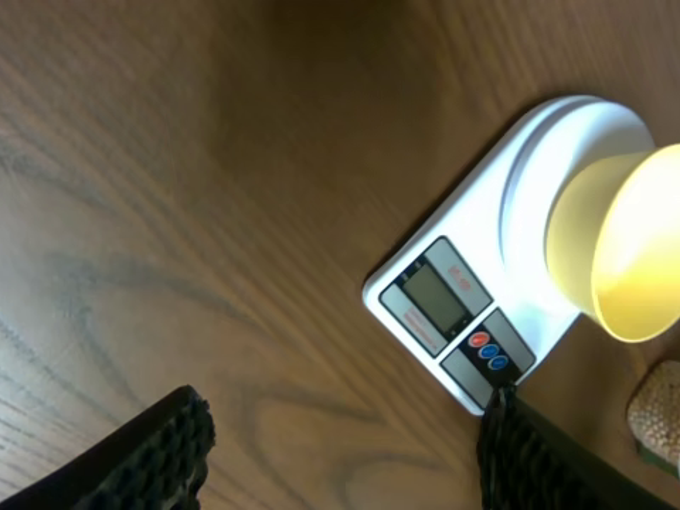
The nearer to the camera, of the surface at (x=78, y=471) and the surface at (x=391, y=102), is the surface at (x=78, y=471).
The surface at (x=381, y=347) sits 29.6 cm from the camera.
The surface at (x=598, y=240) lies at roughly 23.6 cm from the camera.
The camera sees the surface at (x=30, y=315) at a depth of 20.7 cm.
